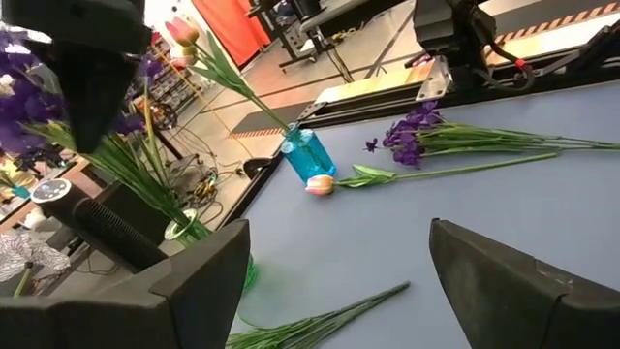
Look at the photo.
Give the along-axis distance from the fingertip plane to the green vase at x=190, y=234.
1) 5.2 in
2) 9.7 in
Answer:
2
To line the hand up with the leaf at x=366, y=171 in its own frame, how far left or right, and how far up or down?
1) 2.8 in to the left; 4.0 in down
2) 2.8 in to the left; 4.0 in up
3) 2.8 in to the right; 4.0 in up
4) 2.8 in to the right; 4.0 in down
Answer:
4
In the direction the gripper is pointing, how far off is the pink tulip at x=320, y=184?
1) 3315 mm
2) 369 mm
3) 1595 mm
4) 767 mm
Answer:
2
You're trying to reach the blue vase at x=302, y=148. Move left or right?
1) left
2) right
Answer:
1
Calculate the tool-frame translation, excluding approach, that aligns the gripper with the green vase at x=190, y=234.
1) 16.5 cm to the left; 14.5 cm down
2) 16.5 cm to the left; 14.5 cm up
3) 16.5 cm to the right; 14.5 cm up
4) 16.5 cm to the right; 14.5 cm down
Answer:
1
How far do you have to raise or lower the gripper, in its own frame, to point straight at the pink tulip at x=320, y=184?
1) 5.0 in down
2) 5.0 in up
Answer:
1
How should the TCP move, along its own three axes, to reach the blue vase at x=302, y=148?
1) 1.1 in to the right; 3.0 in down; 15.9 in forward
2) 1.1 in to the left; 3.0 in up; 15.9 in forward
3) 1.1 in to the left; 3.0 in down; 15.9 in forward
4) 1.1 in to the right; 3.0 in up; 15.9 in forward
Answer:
3
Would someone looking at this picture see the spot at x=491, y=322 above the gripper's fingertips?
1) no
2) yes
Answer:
1
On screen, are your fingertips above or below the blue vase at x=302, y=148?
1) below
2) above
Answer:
1
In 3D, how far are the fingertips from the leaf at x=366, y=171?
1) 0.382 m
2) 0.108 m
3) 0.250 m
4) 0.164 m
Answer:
1
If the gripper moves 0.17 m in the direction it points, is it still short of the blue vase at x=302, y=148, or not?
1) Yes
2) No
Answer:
1
